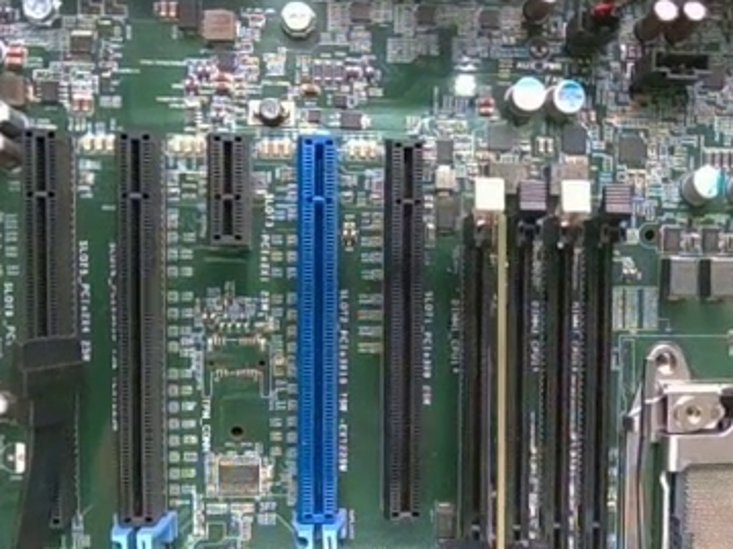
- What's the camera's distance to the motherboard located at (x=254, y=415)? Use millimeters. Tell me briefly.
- The camera is 200 mm from the motherboard located at (x=254, y=415).
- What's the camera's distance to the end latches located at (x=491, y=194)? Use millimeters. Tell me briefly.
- The camera is 182 mm from the end latches located at (x=491, y=194).
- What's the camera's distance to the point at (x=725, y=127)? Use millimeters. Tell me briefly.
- The camera is 204 mm from the point at (x=725, y=127).
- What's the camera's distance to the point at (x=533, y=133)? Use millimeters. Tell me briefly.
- The camera is 203 mm from the point at (x=533, y=133).
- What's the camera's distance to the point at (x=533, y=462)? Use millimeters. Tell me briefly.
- The camera is 199 mm from the point at (x=533, y=462).
